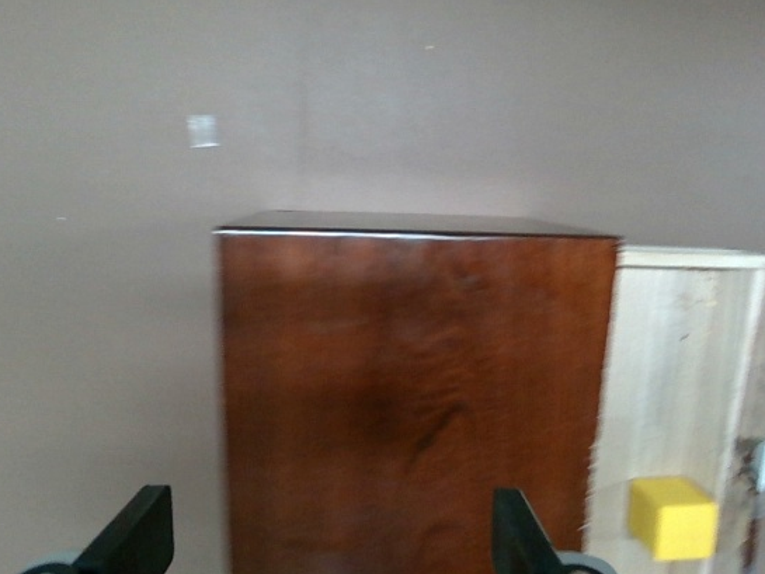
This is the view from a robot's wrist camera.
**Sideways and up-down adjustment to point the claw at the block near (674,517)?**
26.2 cm to the right; 14.4 cm down

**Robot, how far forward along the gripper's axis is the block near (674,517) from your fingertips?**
26.7 cm

